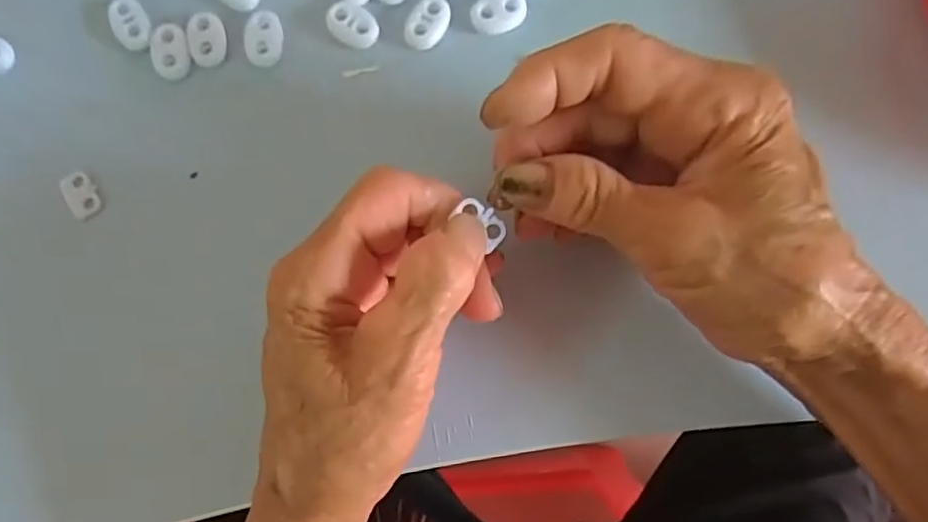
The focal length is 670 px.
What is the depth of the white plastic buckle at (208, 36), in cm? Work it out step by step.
Endpoints: (206, 11), (206, 67)
Physical size ≈ 2.3 cm
Size in the image = 67 - 11 = 56 px
Depth = focal length · physical size / size in the image = 670 · 2.3 / 56 = 27.5 cm
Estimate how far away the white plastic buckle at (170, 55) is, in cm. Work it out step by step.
Endpoints: (170, 23), (170, 80)
Physical size ≈ 2.3 cm
Size in the image = 80 - 23 = 57 px
Depth = focal length · physical size / size in the image = 670 · 2.3 / 57 = 27.0 cm
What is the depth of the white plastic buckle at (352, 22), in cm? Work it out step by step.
Endpoints: (326, 25), (378, 25)
Physical size ≈ 2.1 cm
Size in the image = 378 - 326 = 52 px
Depth = focal length · physical size / size in the image = 670 · 2.1 / 52 = 27.1 cm
